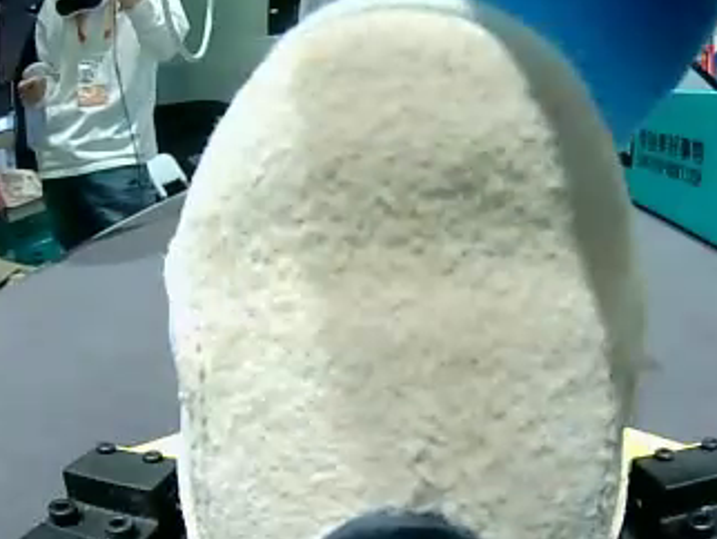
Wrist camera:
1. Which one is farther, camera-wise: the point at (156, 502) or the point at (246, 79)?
the point at (246, 79)
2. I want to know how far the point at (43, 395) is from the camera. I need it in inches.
7.3 inches
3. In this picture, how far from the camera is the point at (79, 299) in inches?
11.8 inches
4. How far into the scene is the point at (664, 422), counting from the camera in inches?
5.8 inches
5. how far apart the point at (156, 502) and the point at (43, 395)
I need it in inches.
6.5 inches
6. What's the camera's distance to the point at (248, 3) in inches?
87.6 inches
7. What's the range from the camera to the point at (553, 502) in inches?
2.0 inches
